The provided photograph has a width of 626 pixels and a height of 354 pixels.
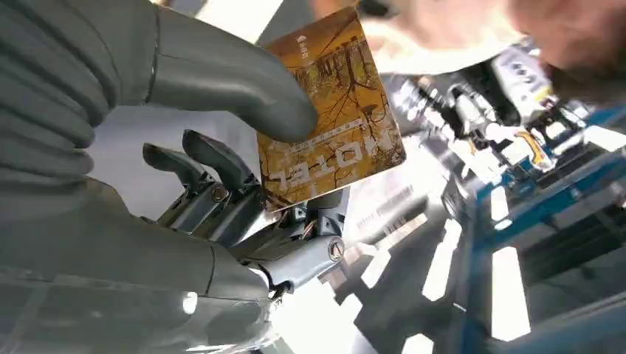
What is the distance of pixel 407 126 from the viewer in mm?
3773

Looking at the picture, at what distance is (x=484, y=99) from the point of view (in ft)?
6.349

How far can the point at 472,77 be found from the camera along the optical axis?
190.8cm

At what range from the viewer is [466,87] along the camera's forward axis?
1.920m
